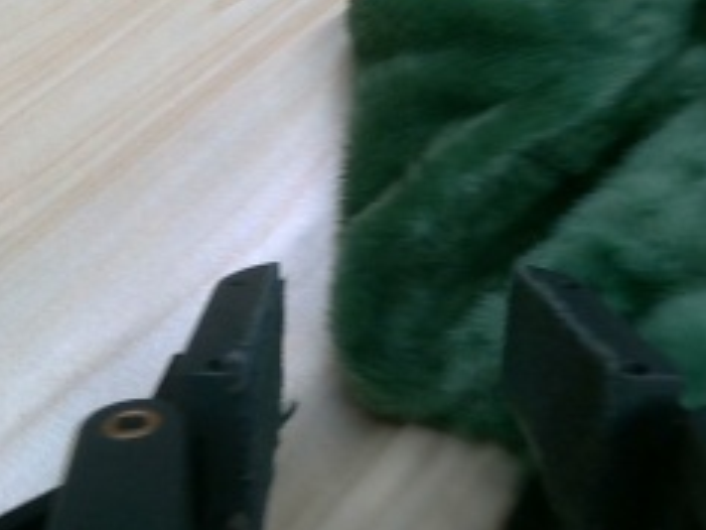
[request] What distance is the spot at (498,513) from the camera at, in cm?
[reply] 13.1
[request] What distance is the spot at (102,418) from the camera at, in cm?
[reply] 7.0
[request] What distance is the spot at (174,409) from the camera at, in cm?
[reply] 7.1
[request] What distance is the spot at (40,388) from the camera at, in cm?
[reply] 12.9
